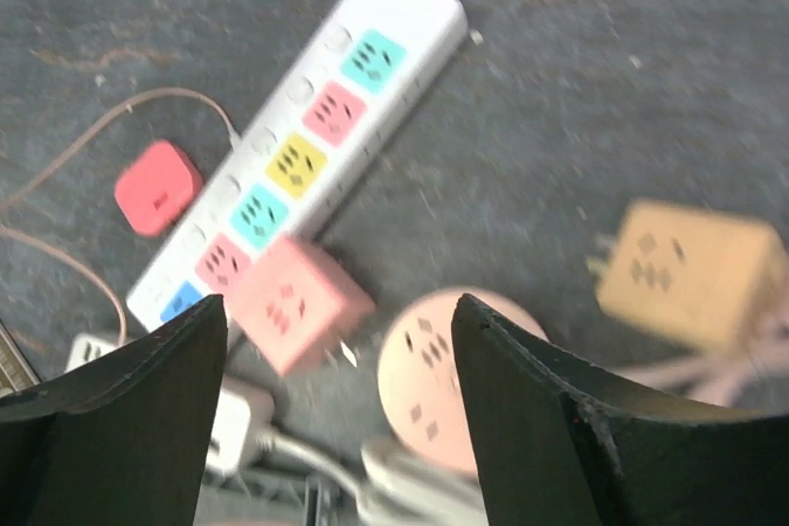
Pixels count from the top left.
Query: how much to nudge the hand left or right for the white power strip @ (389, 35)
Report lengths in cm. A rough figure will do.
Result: 3cm right
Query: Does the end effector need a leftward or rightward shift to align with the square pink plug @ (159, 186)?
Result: left
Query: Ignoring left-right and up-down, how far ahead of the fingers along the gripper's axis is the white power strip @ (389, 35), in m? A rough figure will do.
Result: approx. 0.23m
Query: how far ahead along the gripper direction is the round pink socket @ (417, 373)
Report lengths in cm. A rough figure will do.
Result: approx. 5cm
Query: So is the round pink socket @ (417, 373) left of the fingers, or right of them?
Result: right
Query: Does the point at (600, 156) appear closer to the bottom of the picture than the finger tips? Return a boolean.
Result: false
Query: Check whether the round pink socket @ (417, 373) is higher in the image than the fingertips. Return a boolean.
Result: false
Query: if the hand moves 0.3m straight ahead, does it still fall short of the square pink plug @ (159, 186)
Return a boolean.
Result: false
